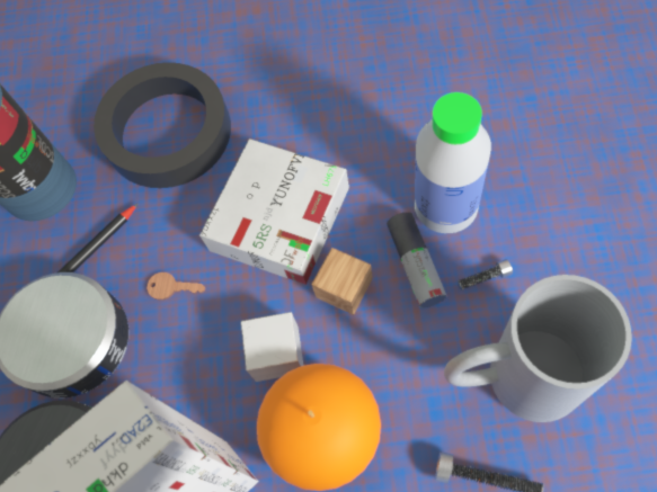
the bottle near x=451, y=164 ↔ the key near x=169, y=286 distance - 23.1 centimetres
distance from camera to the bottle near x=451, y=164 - 45.0 centimetres
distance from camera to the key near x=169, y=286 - 53.8 centimetres
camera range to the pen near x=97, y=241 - 55.3 centimetres
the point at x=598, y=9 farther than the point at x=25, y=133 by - 9.7 centimetres
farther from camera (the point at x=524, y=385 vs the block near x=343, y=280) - the block near x=343, y=280
